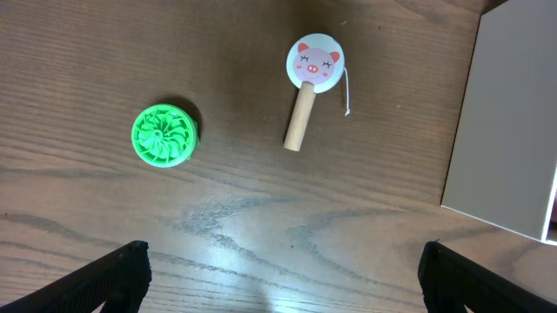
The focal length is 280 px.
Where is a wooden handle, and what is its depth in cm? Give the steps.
Position in the image: (306, 95)
Edge pixels: (290, 149), (310, 83)
Span in the image = √((310 - 290)² + (149 - 83)²) = 69 px
True span ≈ 5.8 cm
Depth = focal length × true span / span in the image = 280 × 5.8 / 69 = 23.5 cm
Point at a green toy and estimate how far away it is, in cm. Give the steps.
Position in the image: (165, 139)
Edge pixels: (136, 119), (192, 152)
Span in the image = √((192 - 136)² + (152 - 119)²) = 65 px
True span ≈ 5.3 cm
Depth = focal length × true span / span in the image = 280 × 5.3 / 65 = 22.8 cm
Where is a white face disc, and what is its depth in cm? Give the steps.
Position in the image: (316, 55)
Edge pixels: (288, 53), (342, 70)
Span in the image = √((342 - 288)² + (70 - 53)²) = 57 px
True span ≈ 4.9 cm
Depth = focal length × true span / span in the image = 280 × 4.9 / 57 = 24.1 cm
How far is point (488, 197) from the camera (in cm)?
21.4
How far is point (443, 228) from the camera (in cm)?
27.4
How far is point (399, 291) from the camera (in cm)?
27.5
